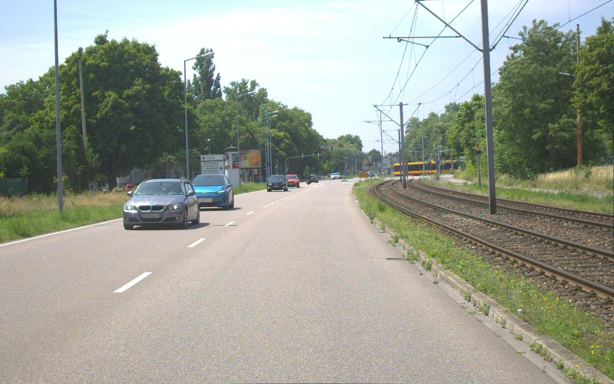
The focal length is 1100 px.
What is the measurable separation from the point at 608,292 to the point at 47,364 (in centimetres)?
726

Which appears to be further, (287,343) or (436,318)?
(436,318)

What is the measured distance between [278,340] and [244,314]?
1810 millimetres

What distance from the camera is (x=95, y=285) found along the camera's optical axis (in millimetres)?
14713

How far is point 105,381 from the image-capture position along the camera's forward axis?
7.86 m

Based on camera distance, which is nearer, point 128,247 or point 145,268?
point 145,268

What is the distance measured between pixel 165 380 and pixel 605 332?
14.1ft

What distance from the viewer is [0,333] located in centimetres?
1029

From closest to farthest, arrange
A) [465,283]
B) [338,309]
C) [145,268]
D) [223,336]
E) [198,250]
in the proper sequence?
[223,336] < [338,309] < [465,283] < [145,268] < [198,250]

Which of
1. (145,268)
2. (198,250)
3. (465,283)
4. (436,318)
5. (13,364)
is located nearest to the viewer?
(13,364)

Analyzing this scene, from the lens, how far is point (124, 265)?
1792 centimetres

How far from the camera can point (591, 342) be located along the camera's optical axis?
29.8 feet

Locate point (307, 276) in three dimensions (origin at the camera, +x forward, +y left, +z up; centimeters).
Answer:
(1614, -4, -130)

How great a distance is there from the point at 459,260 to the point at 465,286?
299 cm

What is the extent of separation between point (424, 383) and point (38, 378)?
282cm

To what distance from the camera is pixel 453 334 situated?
1033cm

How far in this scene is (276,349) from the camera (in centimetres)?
942

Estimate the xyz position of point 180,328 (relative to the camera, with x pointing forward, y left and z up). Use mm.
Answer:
(10808, 1224, -1373)

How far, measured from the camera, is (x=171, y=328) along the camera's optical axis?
35.0ft

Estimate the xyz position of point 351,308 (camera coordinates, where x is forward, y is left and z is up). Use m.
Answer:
(12.23, -0.52, -1.34)

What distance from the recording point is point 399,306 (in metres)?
12.5

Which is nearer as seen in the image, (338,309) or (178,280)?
(338,309)

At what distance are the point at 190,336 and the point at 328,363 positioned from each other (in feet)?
6.18
